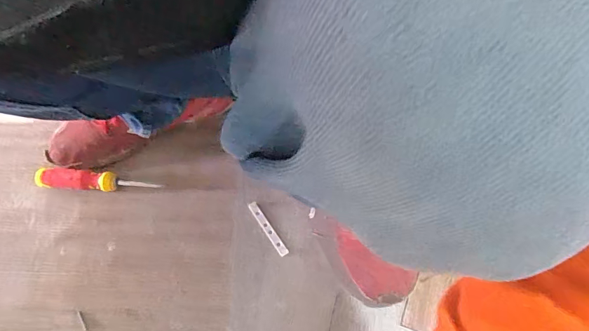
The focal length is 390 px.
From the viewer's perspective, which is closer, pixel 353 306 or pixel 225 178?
pixel 353 306

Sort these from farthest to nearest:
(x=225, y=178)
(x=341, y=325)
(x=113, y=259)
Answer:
1. (x=225, y=178)
2. (x=113, y=259)
3. (x=341, y=325)

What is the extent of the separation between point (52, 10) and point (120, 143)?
456 millimetres

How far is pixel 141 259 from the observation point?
1.595 feet

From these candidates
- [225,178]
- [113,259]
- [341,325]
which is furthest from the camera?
[225,178]

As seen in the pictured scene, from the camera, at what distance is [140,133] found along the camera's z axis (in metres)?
0.495

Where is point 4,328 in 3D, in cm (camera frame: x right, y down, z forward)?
(-33.0, 18.5, 44.6)

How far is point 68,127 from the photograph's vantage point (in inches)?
21.59

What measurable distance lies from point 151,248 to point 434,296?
34.9 centimetres

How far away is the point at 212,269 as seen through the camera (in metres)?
0.483

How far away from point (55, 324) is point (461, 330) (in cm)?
44.7

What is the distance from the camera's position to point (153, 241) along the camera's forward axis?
0.498 metres

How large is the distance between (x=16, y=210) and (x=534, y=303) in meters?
0.596

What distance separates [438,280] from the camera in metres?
0.464

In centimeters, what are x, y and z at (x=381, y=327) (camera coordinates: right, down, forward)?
(9.8, 18.2, 44.1)

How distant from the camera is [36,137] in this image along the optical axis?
0.584m

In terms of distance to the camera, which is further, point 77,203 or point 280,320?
point 77,203

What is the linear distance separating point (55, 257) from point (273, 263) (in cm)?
27.6

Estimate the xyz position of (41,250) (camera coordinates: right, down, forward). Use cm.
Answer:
(-32.1, 10.8, 49.8)

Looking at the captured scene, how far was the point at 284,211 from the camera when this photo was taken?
0.521m

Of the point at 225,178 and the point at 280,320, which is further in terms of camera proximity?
the point at 225,178

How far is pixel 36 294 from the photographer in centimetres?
46.8

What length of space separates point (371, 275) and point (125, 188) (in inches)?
13.50
